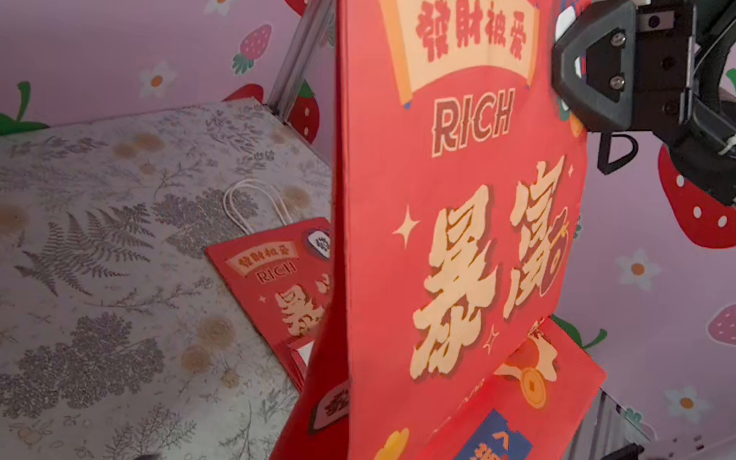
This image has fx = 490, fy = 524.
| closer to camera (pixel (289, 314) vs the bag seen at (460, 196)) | The bag seen at (460, 196). |
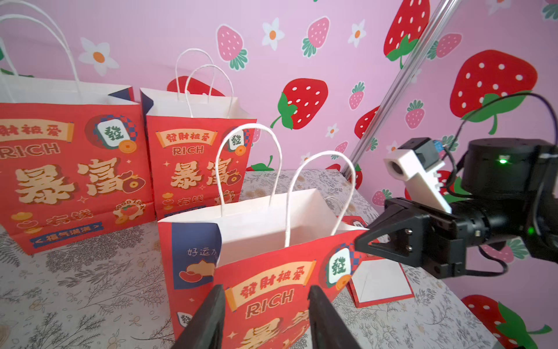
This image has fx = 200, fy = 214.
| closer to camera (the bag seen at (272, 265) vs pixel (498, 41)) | The bag seen at (272, 265). |
